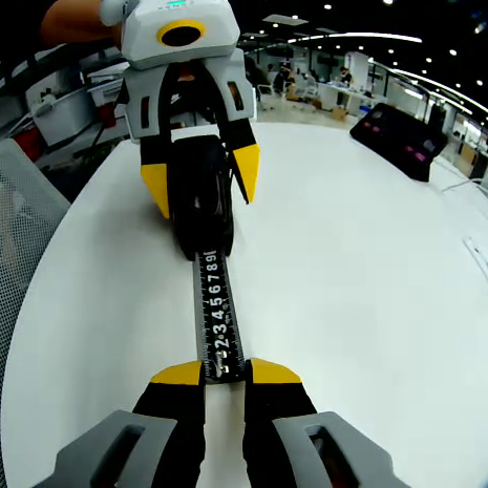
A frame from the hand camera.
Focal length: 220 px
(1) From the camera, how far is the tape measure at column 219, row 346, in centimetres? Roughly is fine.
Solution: Looks like 12 centimetres.
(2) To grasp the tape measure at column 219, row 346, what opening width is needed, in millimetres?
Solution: About 25 millimetres across.
